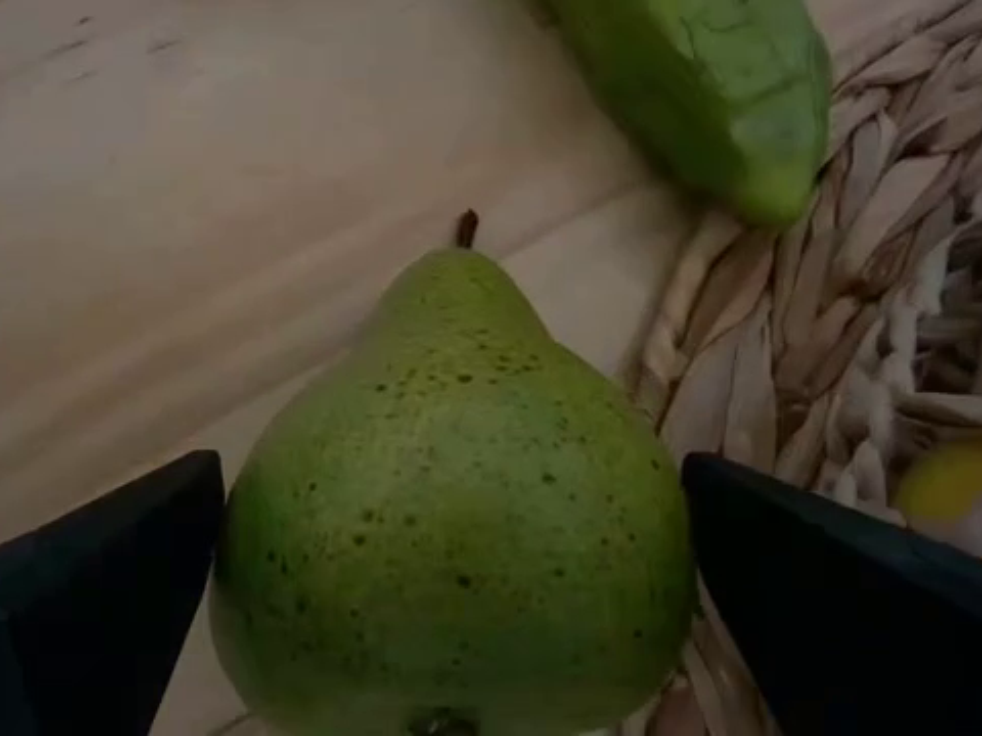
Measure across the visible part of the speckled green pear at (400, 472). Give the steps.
Actual size ≈ 6.0 cm
Edge pixels: (240, 472), (678, 472)
Apparent size = 678 - 240 = 438 px
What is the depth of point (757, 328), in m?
0.16
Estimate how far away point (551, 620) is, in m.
0.08
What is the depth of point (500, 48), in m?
0.17
